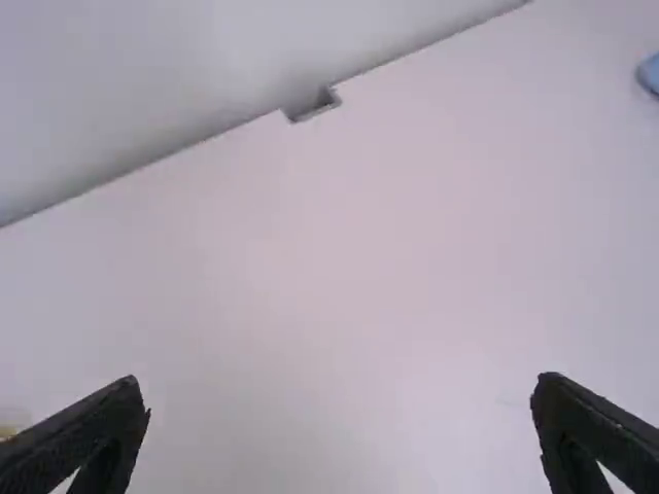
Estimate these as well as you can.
Point (596, 80) appears at a camera distance of 18.9 inches.
Of point (512, 431) and point (203, 238), the one with the larger depth is point (203, 238).
The distance from the camera to point (629, 398) is 13.0 inches.
